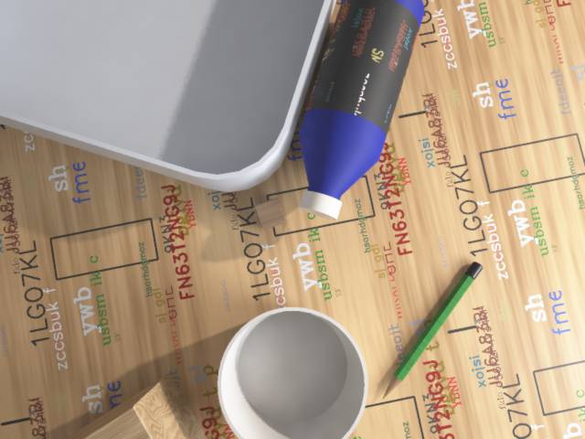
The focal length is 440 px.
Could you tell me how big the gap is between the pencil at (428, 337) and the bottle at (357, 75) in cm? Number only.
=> 11.3
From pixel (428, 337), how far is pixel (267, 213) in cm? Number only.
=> 16.1
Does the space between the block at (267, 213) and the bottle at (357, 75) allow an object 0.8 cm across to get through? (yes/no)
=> Yes
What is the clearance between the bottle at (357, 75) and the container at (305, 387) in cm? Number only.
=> 6.9
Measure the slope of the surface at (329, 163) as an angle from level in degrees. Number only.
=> 30
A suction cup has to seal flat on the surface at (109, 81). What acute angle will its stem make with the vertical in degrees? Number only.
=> 0
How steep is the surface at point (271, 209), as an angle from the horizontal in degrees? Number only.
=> 0
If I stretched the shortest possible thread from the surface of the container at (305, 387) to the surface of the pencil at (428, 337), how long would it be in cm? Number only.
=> 2.8
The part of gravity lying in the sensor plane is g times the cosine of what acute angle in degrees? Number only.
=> 85
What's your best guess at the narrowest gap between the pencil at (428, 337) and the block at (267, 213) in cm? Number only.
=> 14.1
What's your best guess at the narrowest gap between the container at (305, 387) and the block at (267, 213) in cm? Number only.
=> 6.3
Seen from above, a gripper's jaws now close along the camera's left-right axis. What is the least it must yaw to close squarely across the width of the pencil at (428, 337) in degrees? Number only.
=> 37
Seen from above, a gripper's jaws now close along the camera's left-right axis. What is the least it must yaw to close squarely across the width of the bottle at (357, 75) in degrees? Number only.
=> 18
